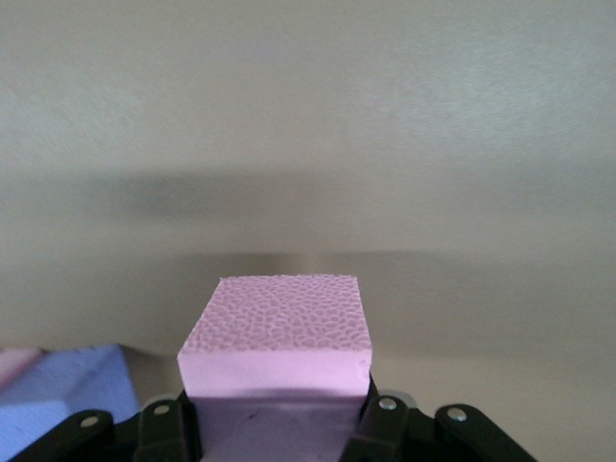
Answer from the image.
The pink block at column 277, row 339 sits 11.5 centimetres from the camera.
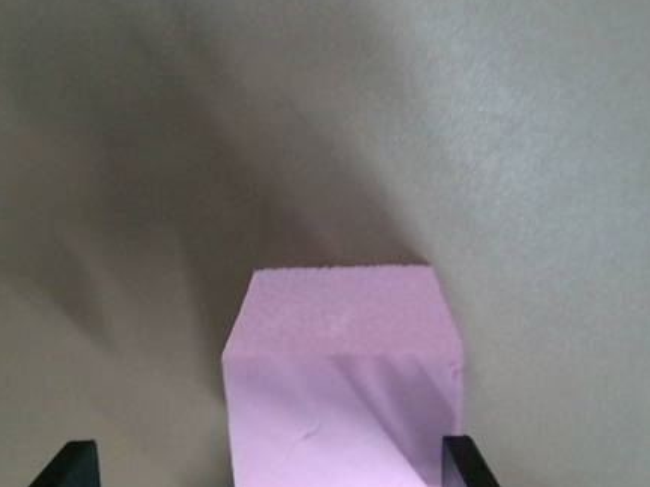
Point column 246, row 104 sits 18.1 centimetres from the camera.
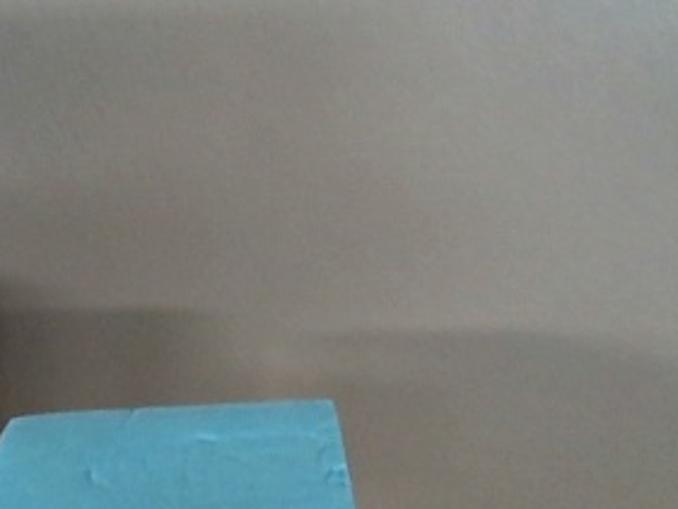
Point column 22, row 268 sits 24.2 centimetres from the camera.
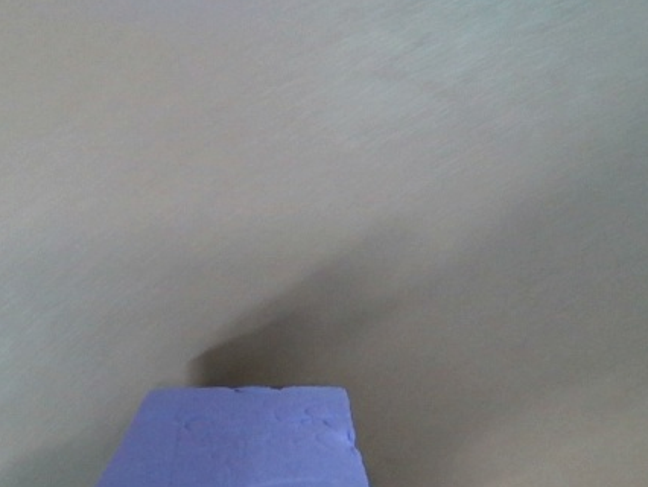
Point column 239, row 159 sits 17.7 centimetres from the camera.
